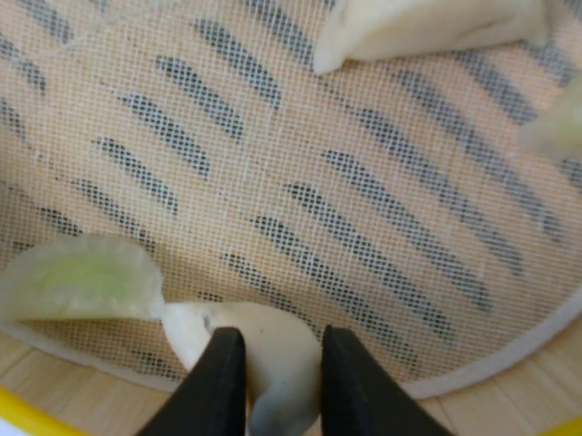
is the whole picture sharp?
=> no, the woven surface is fairly clear but the right edge looks blurry.
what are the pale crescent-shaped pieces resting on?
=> a beige mesh liner with dark stripes
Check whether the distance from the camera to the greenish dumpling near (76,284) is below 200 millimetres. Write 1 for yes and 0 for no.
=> 1
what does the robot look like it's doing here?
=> it seems to be picking up or placing dumpling-shaped pieces in a round basket.
